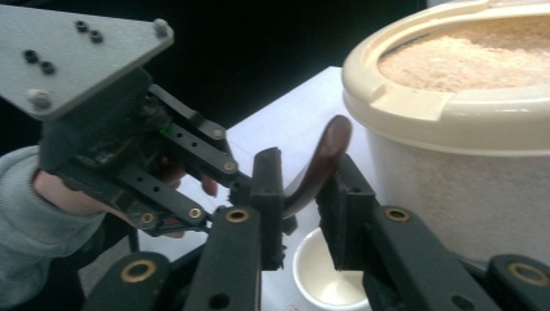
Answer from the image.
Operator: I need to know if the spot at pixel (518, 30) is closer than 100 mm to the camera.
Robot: no
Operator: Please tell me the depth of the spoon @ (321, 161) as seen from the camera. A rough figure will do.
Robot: 83 mm
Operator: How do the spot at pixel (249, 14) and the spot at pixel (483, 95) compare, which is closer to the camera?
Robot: the spot at pixel (483, 95)
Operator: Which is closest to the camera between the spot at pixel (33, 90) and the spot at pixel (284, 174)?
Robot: the spot at pixel (33, 90)
